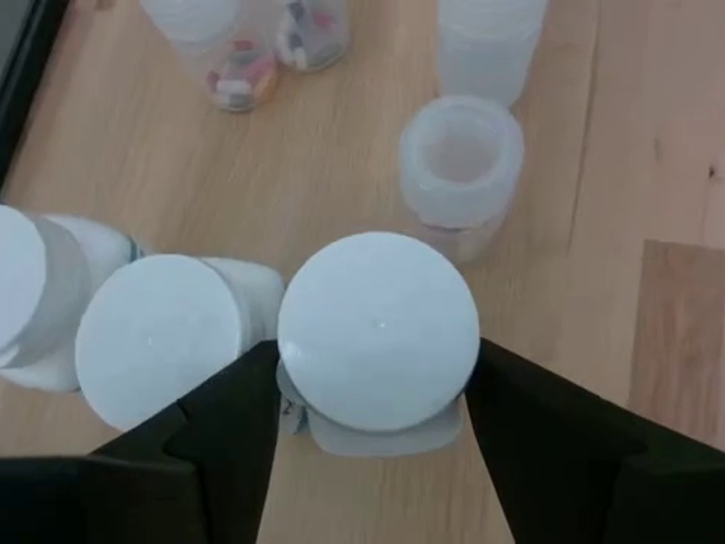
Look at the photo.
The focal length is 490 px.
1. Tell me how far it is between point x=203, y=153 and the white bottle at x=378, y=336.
12.7 inches.
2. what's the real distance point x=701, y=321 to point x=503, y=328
4.5 inches.
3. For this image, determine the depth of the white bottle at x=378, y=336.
3.9 inches.
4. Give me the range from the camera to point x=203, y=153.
14.8 inches.
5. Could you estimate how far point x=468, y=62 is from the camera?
6.5 inches.
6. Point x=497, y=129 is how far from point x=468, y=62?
1.9 inches.
